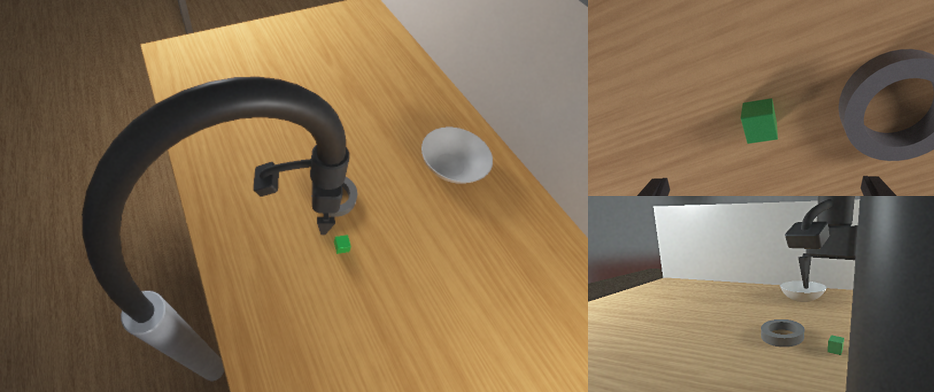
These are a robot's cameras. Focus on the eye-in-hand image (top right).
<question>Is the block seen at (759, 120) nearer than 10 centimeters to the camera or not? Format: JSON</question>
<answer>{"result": false}</answer>
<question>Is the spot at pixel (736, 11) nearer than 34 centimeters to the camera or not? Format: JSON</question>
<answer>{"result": true}</answer>
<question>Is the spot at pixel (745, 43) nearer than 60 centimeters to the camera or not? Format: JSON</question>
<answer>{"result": true}</answer>
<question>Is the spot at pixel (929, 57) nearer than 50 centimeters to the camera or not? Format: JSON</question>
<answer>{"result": true}</answer>
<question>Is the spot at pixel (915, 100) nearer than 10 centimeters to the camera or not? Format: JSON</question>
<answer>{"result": false}</answer>
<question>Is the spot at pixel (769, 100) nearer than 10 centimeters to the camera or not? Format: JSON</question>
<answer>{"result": false}</answer>
